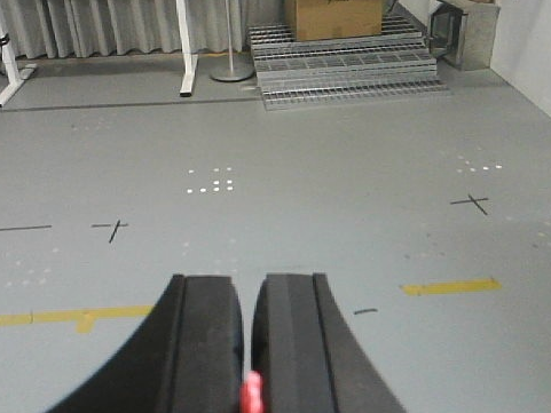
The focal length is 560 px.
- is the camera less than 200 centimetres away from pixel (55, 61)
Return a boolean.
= false
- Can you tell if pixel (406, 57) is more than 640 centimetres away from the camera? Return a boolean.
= false
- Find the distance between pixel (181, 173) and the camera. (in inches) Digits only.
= 89.7
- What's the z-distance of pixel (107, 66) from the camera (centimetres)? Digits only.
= 341.4
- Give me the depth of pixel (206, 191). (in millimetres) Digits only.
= 2150
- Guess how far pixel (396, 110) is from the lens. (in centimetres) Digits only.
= 273.2
